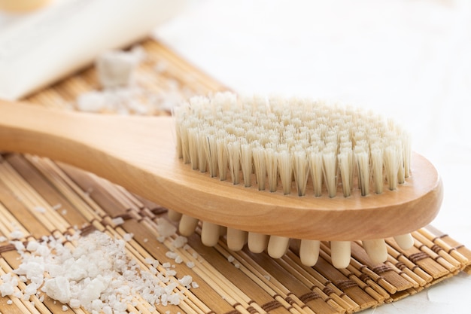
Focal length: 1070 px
What is the Euclidean distance between the sea salt crystal at [116, 68] and the oval brush head at [296, 163]? Answer: 182 mm
Tell me how far into the scene the sea salt crystal at [116, 68] sits, measured from the camera. Answer: 569 mm
Could you estimate how far the oval brush head is from the camera? Answer: 418 mm
Answer this for the image: the spot at pixel [142, 152] closer to the camera than the spot at pixel [20, 69]? Write 1 for yes and 0 for no. Answer: 1
How far are the spot at pixel [142, 152] and the spot at pixel [113, 138] from each other? Answer: 21 mm
Can you tell how far the spot at pixel [68, 9] is from the camera? Answer: 588 mm
Please tell me the depth of the spot at pixel [113, 138] as seen from the camera. Answer: 473 mm
